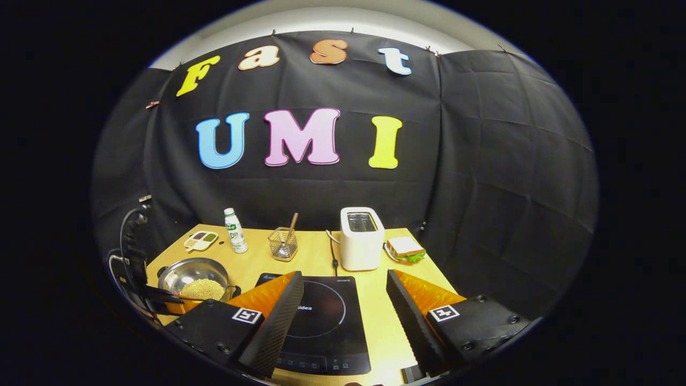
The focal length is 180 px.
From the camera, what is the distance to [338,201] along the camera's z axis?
2.940 feet

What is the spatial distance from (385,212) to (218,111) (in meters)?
1.157

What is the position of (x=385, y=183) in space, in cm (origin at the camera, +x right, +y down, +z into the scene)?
(22.2, -8.9, 89.6)

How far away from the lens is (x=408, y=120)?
809 mm

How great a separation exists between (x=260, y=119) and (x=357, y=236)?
77.0cm

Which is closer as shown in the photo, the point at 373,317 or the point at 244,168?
the point at 373,317

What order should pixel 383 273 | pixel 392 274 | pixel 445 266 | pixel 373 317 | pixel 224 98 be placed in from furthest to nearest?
pixel 445 266
pixel 224 98
pixel 383 273
pixel 373 317
pixel 392 274

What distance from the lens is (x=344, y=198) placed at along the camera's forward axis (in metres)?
0.893

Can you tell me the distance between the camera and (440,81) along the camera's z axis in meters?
0.747

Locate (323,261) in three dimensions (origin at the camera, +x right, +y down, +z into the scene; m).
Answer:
(-0.070, 0.257, 0.570)

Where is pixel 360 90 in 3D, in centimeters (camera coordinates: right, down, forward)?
(9.0, -63.4, 73.0)

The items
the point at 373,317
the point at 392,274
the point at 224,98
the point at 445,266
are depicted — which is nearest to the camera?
the point at 392,274

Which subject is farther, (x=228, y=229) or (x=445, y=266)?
(x=445, y=266)

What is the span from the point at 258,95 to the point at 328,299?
1.019 m

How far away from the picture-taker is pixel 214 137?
0.671 m

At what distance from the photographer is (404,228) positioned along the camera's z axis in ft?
2.566

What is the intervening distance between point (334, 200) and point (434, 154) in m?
0.672

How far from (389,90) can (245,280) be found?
46.02 inches

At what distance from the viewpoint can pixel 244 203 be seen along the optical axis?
2.715 ft

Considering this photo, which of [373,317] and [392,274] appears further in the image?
[373,317]

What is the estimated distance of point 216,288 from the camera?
33.2 cm

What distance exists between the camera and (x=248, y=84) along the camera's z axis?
61.9 centimetres

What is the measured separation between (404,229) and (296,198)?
1.870 ft
